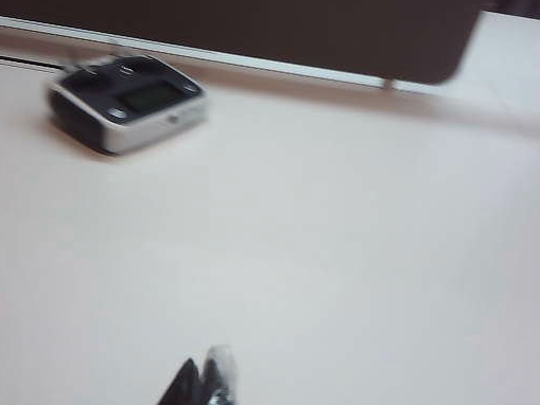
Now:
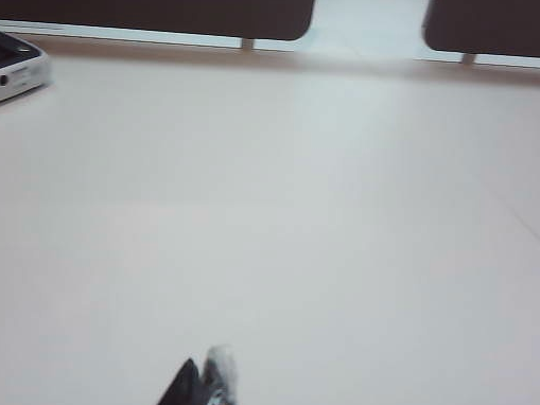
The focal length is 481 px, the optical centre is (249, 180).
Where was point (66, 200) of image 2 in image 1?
[221, 252]
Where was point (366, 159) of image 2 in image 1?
[504, 244]
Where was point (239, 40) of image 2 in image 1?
[381, 80]
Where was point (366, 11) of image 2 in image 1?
[517, 45]
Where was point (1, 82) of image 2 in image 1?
[173, 122]
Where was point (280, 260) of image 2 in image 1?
[410, 352]
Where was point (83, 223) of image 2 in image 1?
[235, 278]
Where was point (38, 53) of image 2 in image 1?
[203, 93]
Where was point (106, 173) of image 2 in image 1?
[254, 226]
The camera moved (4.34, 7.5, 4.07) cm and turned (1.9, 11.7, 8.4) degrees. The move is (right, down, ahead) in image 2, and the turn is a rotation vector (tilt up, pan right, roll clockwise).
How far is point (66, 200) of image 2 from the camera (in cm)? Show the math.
Match in image 1: (221, 252)
Lens distortion: small
Corrected for the turn = (221, 252) rotated by (-1.9, -11.7, -8.4) degrees = (132, 282)
Disparity in y = 282 - 200 = 82 px
Pixels from centre = 282 - 180 = 102 px
Depth = (focal length * move down - pixels from centre * move ahead) / disparity = (481 * 7.5 - 102 * 4.07) / 82 = (3607.5 - 415.14) / 82 = 3192.36 / 82 = 38.9 cm
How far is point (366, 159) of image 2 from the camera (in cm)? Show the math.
Match in image 1: (504, 244)
Lens distortion: small
Corrected for the turn = (504, 244) rotated by (-1.9, -11.7, -8.4) degrees = (397, 226)
Disparity in y = 226 - 159 = 67 px
Pixels from centre = 226 - 180 = 46 px
Depth = (focal length * move down - pixels from centre * move ahead) / disparity = (481 * 7.5 - 46 * 4.07) / 67 = (3607.5 - 187.22) / 67 = 3420.28 / 67 = 51.0 cm
